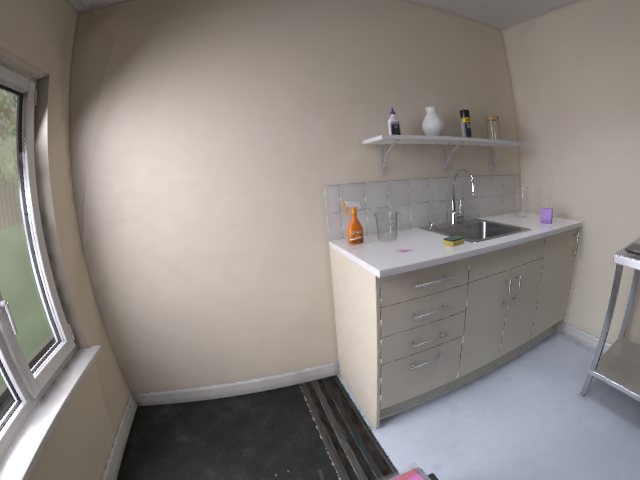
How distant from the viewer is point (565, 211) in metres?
1.703

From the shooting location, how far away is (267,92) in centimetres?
145.2

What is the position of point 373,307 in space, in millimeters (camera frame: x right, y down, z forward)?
(221, 279, 1211)

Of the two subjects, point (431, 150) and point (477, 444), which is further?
point (431, 150)

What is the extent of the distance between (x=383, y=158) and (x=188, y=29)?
135.4cm

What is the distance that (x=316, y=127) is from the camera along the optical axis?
5.122 ft

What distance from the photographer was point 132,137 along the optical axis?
4.240 feet

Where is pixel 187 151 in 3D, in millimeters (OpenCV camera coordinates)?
(-678, -453, 1395)

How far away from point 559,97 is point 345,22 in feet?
5.284

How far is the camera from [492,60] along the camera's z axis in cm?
182.1

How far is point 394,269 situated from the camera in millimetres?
1129

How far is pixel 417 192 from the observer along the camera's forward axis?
1.801 m

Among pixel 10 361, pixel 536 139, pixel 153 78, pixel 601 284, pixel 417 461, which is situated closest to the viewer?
pixel 10 361

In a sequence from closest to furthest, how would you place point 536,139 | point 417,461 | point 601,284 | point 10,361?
point 10,361 < point 417,461 < point 601,284 < point 536,139

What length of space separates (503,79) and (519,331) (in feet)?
6.287

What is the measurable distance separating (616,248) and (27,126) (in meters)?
3.384

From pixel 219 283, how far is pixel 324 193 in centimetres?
75.8

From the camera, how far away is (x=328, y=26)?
1461 mm

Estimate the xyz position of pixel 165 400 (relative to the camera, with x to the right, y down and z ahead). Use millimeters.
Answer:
(-991, 1030, 1566)

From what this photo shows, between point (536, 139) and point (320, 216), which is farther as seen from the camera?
point (536, 139)

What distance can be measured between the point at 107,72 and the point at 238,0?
2.734ft

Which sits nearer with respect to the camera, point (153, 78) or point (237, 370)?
point (153, 78)

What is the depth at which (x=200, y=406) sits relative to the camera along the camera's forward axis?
5.176 ft
